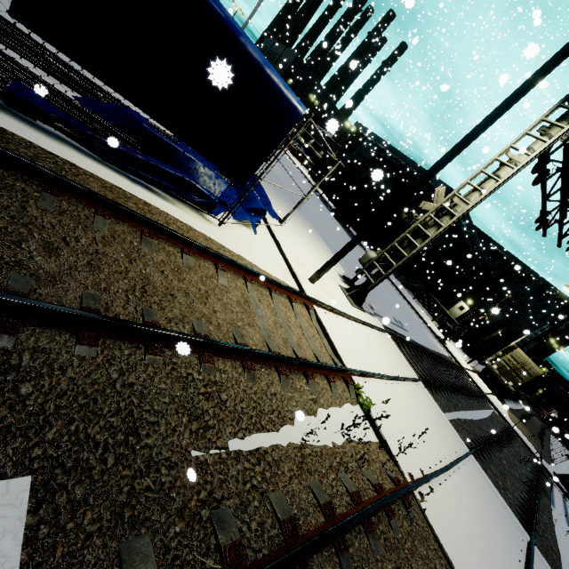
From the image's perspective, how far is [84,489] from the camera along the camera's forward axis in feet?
6.64

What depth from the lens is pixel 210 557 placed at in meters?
2.20

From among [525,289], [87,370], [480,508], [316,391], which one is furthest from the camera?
[525,289]

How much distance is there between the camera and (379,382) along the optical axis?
718 centimetres

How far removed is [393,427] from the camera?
6.06m

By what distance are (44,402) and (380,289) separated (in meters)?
20.4

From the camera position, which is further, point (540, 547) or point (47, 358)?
point (540, 547)

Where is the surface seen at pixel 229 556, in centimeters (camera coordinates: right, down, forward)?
(-43, 214, 223)

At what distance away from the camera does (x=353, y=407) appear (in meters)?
5.70

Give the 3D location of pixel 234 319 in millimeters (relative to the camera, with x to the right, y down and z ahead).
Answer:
(-818, 572, 4633)

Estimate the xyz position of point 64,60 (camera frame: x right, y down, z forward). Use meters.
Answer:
(-5.48, -5.59, 7.09)

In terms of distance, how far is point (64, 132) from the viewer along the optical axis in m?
4.61

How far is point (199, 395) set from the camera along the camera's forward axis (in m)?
3.18

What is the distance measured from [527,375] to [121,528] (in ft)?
106

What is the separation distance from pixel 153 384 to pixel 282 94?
5.25 m

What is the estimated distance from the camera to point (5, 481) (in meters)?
1.79

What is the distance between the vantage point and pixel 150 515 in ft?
7.10

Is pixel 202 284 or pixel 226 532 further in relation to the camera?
pixel 202 284

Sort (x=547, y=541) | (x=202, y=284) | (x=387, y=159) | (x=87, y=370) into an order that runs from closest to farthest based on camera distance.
(x=87, y=370)
(x=202, y=284)
(x=547, y=541)
(x=387, y=159)

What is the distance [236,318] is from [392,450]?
387 centimetres

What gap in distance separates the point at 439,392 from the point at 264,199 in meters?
10.7

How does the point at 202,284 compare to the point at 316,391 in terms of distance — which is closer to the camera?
the point at 202,284

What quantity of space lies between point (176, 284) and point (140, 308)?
0.86m
